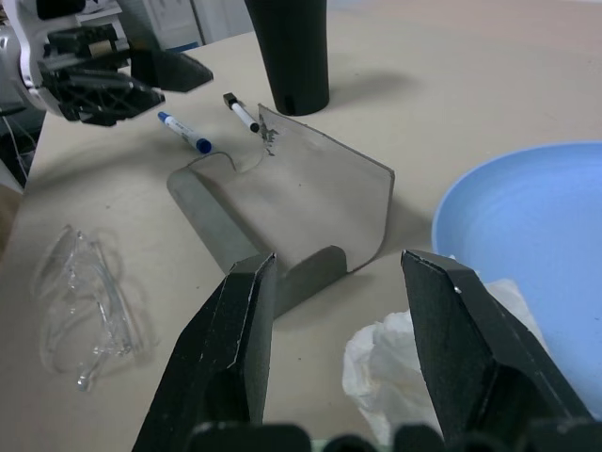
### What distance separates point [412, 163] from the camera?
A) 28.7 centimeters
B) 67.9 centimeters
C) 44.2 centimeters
A) 28.7 centimeters

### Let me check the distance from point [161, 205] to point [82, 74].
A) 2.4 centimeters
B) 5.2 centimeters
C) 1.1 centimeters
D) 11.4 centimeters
D) 11.4 centimeters

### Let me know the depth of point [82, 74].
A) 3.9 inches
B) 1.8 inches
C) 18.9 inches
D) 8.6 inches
D) 8.6 inches

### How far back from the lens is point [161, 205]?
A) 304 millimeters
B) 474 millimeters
A) 304 millimeters

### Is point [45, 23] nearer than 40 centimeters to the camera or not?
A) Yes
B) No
A) Yes

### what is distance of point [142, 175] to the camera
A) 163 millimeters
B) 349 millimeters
B) 349 millimeters

